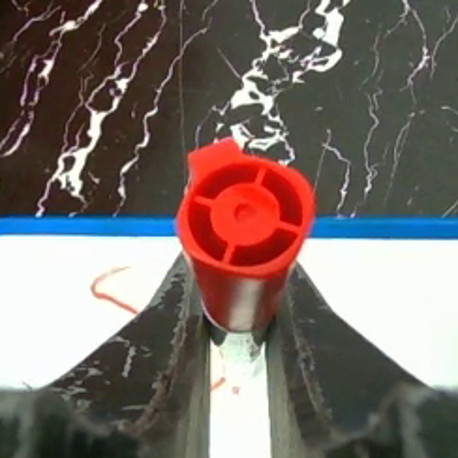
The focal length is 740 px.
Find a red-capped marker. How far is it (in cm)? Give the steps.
Position in the image: (244, 220)
Edge pixels: (179, 214), (293, 262)
Apparent size = √((293 - 179)² + (262 - 214)²) = 124 px
Actual size ≈ 1.3 cm
Depth = focal length × actual size / apparent size = 740 × 1.3 / 124 = 7.8 cm
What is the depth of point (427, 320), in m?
0.200
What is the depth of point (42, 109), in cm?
49.0
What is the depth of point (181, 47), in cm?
48.8
